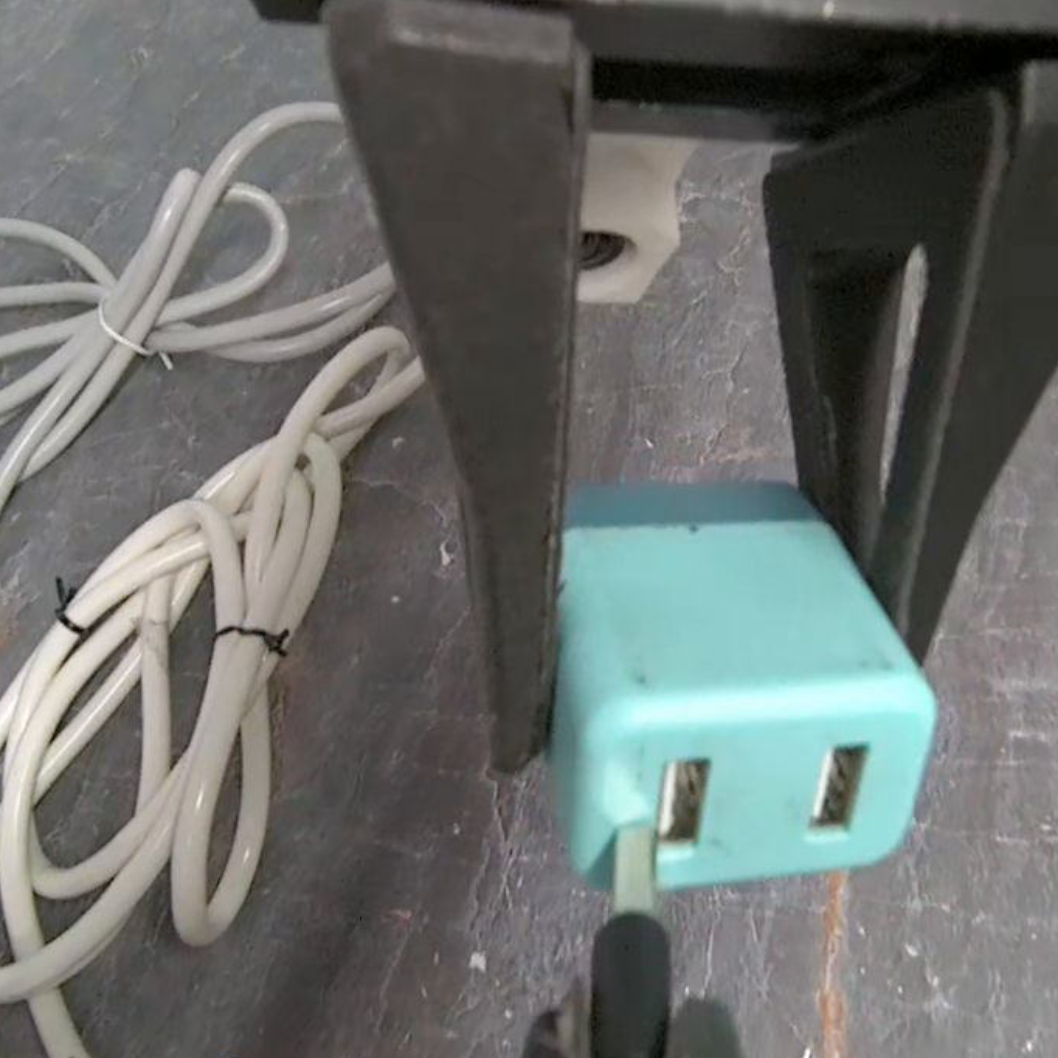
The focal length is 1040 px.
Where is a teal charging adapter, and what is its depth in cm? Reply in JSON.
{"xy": [740, 698], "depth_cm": 10.8}
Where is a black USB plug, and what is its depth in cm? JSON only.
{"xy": [635, 973], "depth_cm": 9.3}
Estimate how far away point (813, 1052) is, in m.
0.239
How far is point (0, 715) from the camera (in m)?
0.299
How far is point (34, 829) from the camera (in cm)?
28.2
